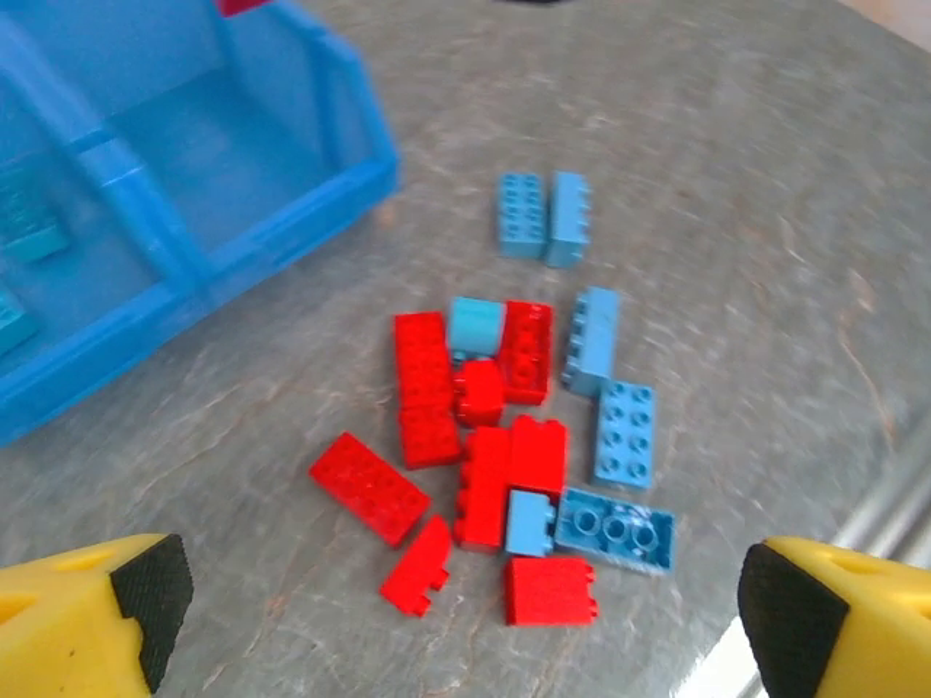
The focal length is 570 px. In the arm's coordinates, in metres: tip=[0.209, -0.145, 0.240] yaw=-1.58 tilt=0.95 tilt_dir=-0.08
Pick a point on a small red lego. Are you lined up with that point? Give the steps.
Small red lego: at (547, 592)
Spot straight below the gripper: (425, 628)
Offset right in the picture ≈ 0.060 m
Offset up in the picture ≈ 0.015 m
Picture right, in the arm's axes = (cos(yaw), sin(yaw)) = (cos(-1.58), sin(-1.58)) = (-0.009, -1.000)
Picture up, in the arm's axes = (-sin(yaw), cos(yaw)) = (1.000, -0.009)
Move = offset right × picture right + offset up × picture up = 0.060 × (-0.009, -1.000) + 0.015 × (1.000, -0.009) = (0.014, -0.060) m
Target = tip + move = (0.209, -0.145) + (0.014, -0.060) = (0.223, -0.205) m
Distance to move = √(0.014² + (-0.060)²) = 0.062 m
Lined up (within 0.02 m)? 0.062 ≥ 0.02, so no
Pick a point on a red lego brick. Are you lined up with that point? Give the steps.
Red lego brick: at (360, 480)
Spot straight below the gripper: (425, 628)
Offset right in the picture ≈ -0.039 m
Offset up in the picture ≈ 0.073 m
Picture right, in the arm's axes = (cos(yaw), sin(yaw)) = (cos(-1.58), sin(-1.58)) = (-0.009, -1.000)
Picture up, in the arm's axes = (-sin(yaw), cos(yaw)) = (1.000, -0.009)
Move = offset right × picture right + offset up × picture up = -0.039 × (-0.009, -1.000) + 0.073 × (1.000, -0.009) = (0.073, 0.038) m
Target = tip + move = (0.209, -0.145) + (0.073, 0.038) = (0.282, -0.107) m
Distance to move = √(0.073² + 0.038²) = 0.082 m
Lined up (within 0.02 m)? 0.082 ≥ 0.02, so no
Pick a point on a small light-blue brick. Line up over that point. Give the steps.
Small light-blue brick: at (531, 515)
Spot straight below the gripper: (425, 628)
Offset right in the picture ≈ 0.054 m
Offset up in the picture ≈ 0.052 m
Picture right, in the arm's axes = (cos(yaw), sin(yaw)) = (cos(-1.58), sin(-1.58)) = (-0.009, -1.000)
Picture up, in the arm's axes = (-sin(yaw), cos(yaw)) = (1.000, -0.009)
Move = offset right × picture right + offset up × picture up = 0.054 × (-0.009, -1.000) + 0.052 × (1.000, -0.009) = (0.052, -0.054) m
Target = tip + move = (0.209, -0.145) + (0.052, -0.054) = (0.261, -0.199) m
Distance to move = √(0.052² + (-0.054)²) = 0.075 m
Lined up before moving (within 0.02 m)? 0.075 ≥ 0.02, so no
